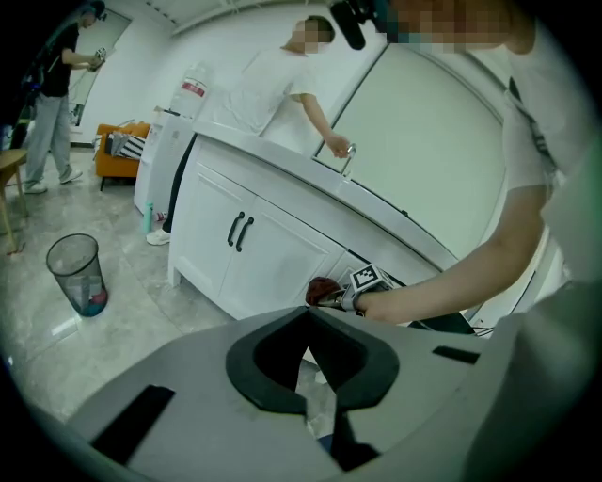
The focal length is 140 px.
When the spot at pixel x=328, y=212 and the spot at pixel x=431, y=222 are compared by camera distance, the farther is the spot at pixel x=431, y=222.
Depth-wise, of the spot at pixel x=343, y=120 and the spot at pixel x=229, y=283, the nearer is the spot at pixel x=229, y=283.
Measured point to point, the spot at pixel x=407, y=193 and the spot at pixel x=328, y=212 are 82.8 centimetres apart.
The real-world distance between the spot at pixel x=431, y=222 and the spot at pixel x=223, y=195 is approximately 122.9 centimetres.
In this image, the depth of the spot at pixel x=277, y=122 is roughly 73.2 centimetres.
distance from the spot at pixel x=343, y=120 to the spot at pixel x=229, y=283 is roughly 118.7 centimetres
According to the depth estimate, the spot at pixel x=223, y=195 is 40.4 centimetres from the camera.
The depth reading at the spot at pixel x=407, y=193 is 81.2 centimetres.
